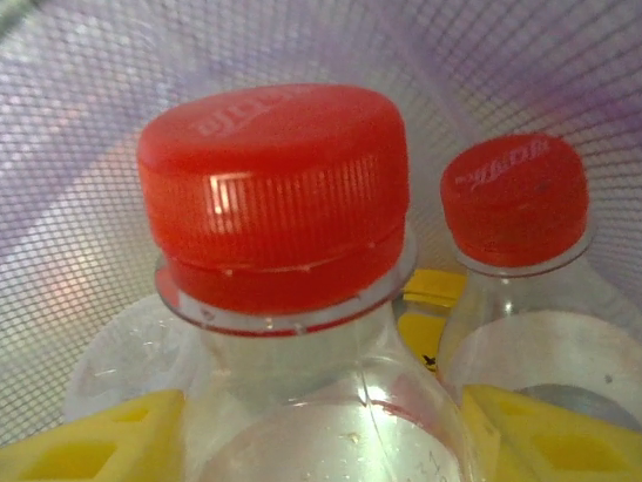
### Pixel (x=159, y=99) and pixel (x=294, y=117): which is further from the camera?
pixel (x=159, y=99)

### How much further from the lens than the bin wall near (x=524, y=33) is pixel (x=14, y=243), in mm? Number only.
75

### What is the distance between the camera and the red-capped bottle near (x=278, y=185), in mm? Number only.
62

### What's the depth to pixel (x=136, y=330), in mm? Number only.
186

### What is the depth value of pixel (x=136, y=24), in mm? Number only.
113

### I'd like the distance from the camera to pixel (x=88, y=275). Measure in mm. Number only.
178

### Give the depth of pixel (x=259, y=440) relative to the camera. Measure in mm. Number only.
81

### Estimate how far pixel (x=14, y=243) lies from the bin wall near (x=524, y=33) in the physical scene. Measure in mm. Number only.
164

